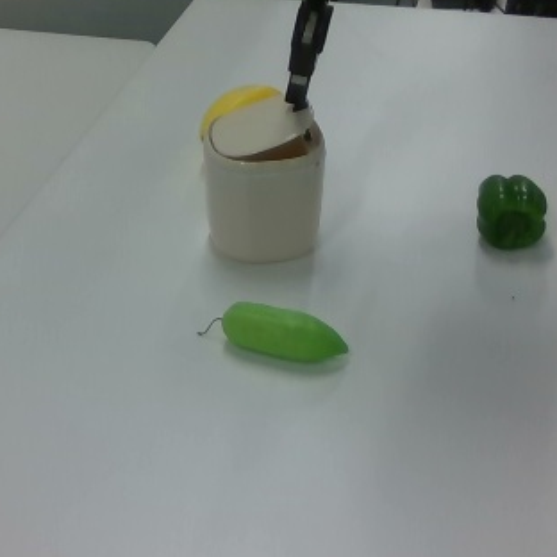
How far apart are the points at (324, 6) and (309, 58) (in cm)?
5.3
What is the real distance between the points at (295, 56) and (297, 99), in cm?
7.0
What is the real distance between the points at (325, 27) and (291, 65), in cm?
5.1
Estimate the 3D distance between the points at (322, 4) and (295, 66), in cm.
7.4
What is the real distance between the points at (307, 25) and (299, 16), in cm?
2.9
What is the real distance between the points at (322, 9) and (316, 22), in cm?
1.3
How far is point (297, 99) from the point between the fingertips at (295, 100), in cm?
1.5
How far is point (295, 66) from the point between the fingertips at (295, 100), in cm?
5.9
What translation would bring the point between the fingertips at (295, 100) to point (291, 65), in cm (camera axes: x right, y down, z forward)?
-1.2, -2.8, -5.8
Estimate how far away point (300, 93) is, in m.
1.181
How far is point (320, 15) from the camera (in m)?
1.106
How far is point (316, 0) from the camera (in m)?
1.101
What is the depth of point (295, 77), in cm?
117.3
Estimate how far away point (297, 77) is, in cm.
117.2
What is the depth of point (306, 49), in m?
1.109
